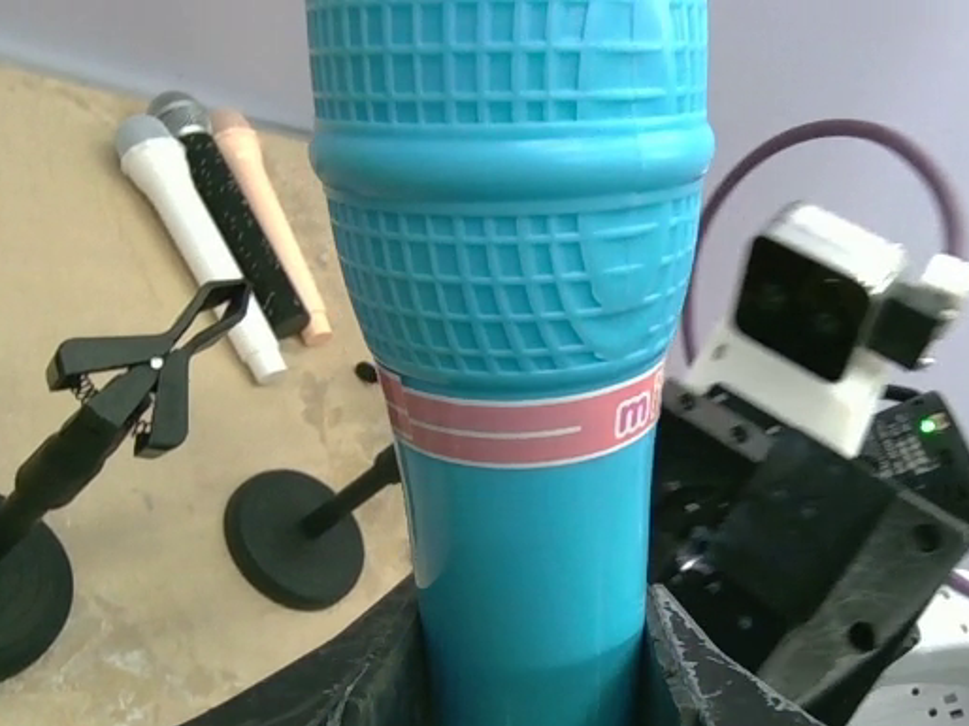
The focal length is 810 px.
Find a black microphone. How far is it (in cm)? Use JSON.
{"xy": [180, 112], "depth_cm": 67.3}
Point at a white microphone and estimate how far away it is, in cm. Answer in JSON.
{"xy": [151, 151], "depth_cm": 63.0}
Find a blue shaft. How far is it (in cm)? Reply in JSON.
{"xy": [513, 146], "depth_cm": 7.5}
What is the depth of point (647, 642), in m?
0.12
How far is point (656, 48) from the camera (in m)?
0.08
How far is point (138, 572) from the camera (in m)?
0.49
